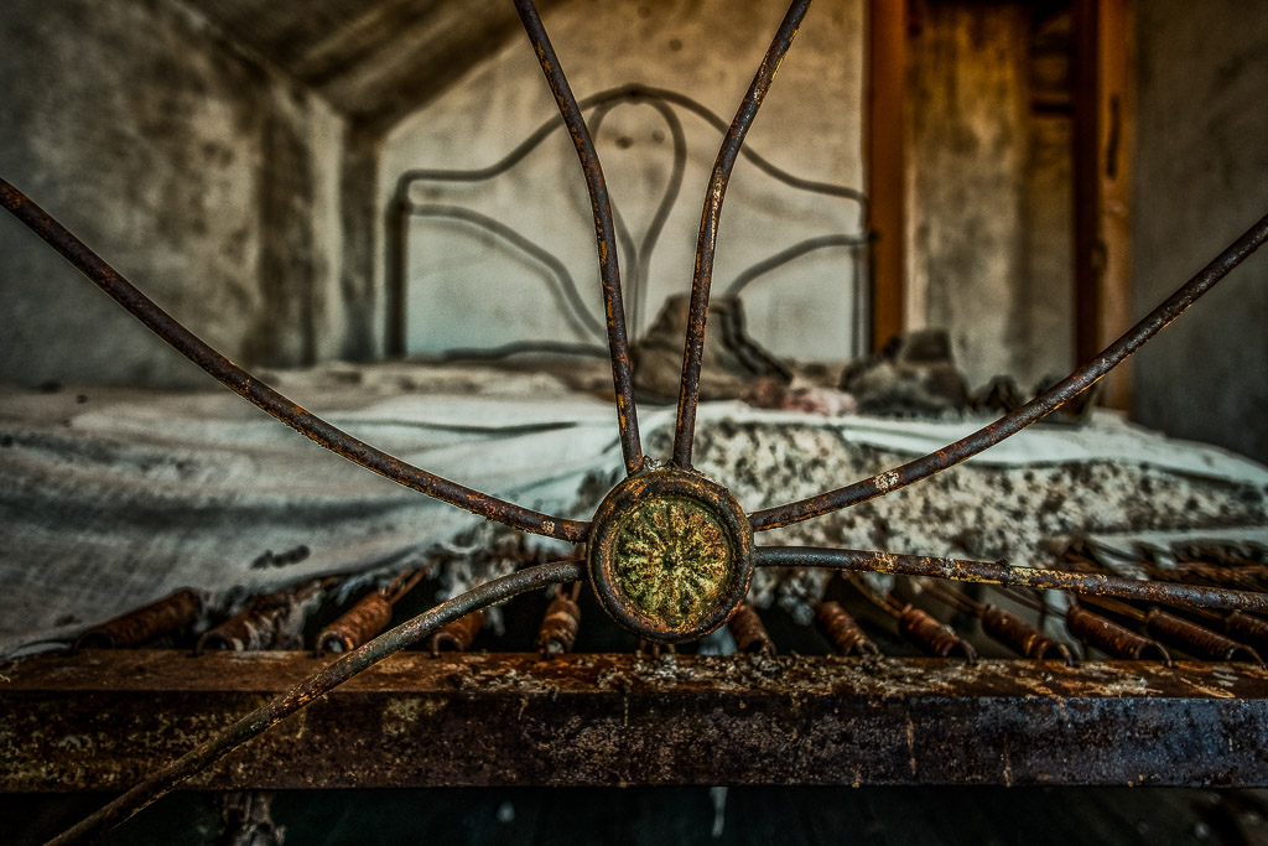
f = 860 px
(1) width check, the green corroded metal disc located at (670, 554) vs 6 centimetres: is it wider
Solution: Yep
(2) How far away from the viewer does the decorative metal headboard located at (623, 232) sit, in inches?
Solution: 94.2 inches from the camera.
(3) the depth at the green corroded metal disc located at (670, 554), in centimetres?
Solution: About 44.2 centimetres from the camera.
